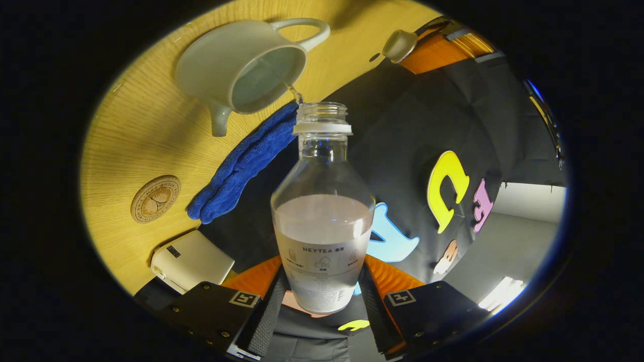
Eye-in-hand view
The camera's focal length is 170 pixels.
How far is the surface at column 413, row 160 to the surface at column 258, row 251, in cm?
64.1
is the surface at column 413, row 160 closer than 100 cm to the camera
yes
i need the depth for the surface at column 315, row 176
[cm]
8.1
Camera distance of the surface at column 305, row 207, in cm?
7.4
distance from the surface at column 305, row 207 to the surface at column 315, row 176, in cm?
1.9
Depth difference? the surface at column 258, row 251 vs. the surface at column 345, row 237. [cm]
38.1
